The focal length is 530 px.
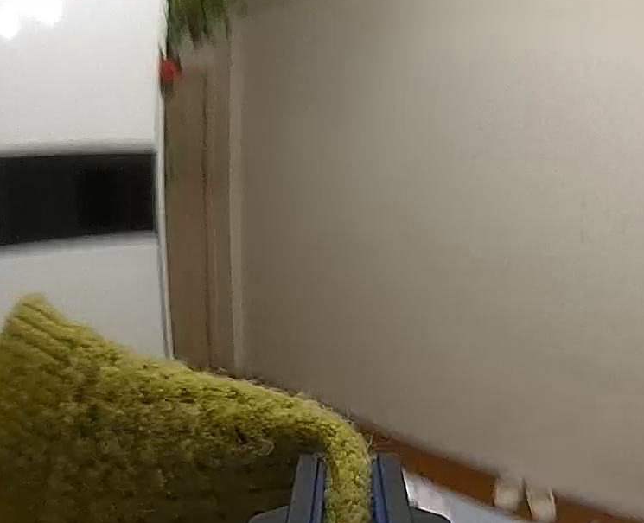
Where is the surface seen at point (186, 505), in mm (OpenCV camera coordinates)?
(-35, 61, 122)

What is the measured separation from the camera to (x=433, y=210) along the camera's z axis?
6.798ft

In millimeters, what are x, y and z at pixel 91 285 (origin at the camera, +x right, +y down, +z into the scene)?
(-657, 57, 1411)

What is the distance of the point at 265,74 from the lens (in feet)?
9.261

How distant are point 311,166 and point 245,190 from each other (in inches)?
23.37

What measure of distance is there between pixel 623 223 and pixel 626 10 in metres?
0.724

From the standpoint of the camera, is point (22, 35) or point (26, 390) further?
point (22, 35)

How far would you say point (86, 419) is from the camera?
12.5cm

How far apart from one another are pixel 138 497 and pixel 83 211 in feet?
4.696

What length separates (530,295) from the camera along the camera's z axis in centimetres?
177.8

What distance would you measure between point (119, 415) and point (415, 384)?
2.181m

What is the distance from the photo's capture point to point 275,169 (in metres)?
2.810

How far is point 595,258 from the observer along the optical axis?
158.9 cm

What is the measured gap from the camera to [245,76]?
2.971 m

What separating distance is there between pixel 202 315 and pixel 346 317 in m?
1.048

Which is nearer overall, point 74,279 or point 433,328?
point 74,279

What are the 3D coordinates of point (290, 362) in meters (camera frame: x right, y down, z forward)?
(-0.170, 0.546, 2.836)

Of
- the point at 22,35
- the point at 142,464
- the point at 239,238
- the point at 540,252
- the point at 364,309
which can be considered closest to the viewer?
the point at 142,464

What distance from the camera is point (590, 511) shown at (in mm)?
1578

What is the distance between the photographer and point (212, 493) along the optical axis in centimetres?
12.1

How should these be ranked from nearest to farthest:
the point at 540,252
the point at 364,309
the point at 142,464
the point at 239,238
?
the point at 142,464 < the point at 540,252 < the point at 364,309 < the point at 239,238

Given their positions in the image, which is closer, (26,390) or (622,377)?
(26,390)

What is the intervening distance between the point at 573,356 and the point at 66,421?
181.5 centimetres
